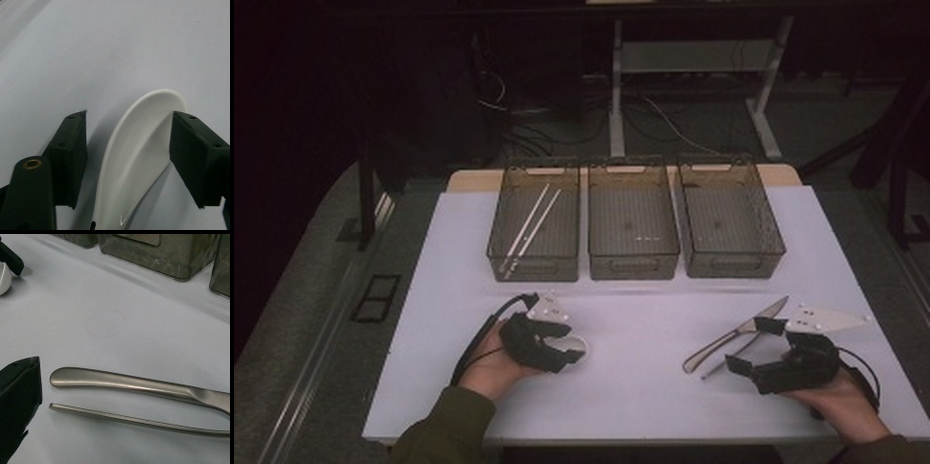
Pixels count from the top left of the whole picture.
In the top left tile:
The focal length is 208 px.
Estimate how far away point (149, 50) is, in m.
0.138
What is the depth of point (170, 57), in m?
0.136
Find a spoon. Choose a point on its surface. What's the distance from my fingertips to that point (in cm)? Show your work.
Where the fingertips would meet: pixel (130, 126), depth ≈ 11.2 cm
Spoon: pixel (138, 158), depth ≈ 9.1 cm
Forward = object depth - fingertip depth = 9.1 - 11.2 = -2.1 cm
Right of the fingertips ≈ 0.2 cm
Down from the fingertips ≈ 1.3 cm
Total distance = √(forward² + right² + down²) = √((-2.1)² + 0.2² + 1.3²) = 2.5 cm
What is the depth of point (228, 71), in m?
0.133
